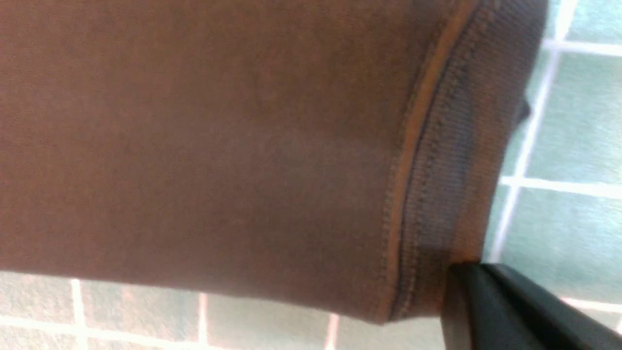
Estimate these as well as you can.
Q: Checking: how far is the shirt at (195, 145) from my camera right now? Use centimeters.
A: 12.9 centimeters
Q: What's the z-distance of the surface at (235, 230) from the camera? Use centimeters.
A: 13.6 centimeters
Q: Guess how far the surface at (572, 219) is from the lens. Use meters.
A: 0.128 meters
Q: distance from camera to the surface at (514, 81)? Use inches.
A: 4.5 inches
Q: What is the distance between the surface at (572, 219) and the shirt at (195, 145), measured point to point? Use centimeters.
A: 11.2 centimeters
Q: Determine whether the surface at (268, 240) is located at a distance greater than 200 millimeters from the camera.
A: Nope
